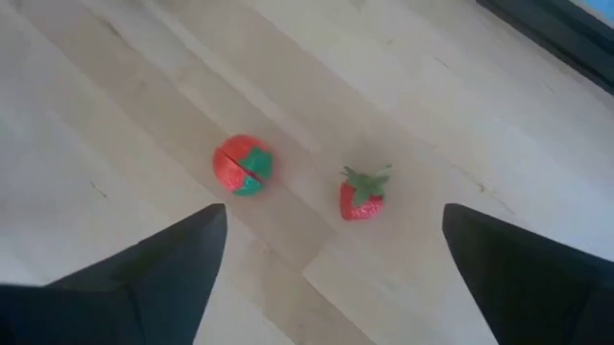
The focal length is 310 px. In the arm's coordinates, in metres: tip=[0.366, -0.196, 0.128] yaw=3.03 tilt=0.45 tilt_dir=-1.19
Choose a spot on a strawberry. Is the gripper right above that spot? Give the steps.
Strawberry: at (362, 197)
Spot straight below the gripper: (357, 205)
Offset right in the picture ≈ 0.003 m
Offset up in the picture ≈ 0.005 m
Picture right, in the arm's axes = (cos(yaw), sin(yaw)) = (cos(3.03), sin(3.03)) = (-0.994, 0.111)
Picture up, in the arm's axes = (-sin(yaw), cos(yaw)) = (-0.111, -0.994)
Move = offset right × picture right + offset up × picture up = 0.003 × (-0.994, 0.111) + 0.005 × (-0.111, -0.994) = (-0.004, -0.005) m
New position = tip + move = (0.366, -0.196) + (-0.004, -0.005) = (0.362, -0.201) m
Distance to move = √((-0.004)² + (-0.005)²) = 0.006 m
Lined up (within 0.02 m)? 0.006 < 0.02, so yes
